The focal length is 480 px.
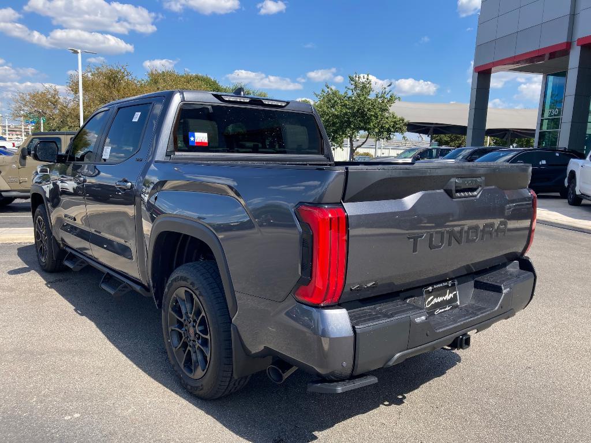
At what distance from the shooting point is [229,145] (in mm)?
3994

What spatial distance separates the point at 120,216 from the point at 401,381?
241cm

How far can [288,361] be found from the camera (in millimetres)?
2346

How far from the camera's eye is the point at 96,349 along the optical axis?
3.73 m

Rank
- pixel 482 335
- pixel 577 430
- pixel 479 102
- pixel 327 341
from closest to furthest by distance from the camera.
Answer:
pixel 327 341 → pixel 577 430 → pixel 482 335 → pixel 479 102

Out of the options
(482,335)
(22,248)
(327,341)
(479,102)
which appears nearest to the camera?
(327,341)

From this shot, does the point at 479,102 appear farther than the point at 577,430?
Yes

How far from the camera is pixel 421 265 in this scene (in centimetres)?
250

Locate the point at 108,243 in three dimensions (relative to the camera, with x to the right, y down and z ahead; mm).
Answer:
(-1555, 184, 3996)

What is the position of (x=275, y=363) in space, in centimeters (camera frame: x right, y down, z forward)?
(-11, 75, 255)

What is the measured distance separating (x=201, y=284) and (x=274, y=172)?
33.4 inches

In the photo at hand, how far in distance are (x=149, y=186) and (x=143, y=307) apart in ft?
6.00

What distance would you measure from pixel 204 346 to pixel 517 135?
52.7m

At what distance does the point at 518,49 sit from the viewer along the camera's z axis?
2081 centimetres

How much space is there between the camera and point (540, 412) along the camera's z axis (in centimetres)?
292

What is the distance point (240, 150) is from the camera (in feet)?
13.3

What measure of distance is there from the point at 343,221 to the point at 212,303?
3.28 feet

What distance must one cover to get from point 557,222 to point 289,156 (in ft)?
26.6

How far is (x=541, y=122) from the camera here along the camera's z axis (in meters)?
23.3

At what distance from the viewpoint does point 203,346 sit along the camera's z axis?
289 cm

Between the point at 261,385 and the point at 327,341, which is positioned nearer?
the point at 327,341

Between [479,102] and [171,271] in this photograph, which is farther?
[479,102]

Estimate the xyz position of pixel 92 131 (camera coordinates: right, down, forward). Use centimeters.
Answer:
(-198, -87, 469)
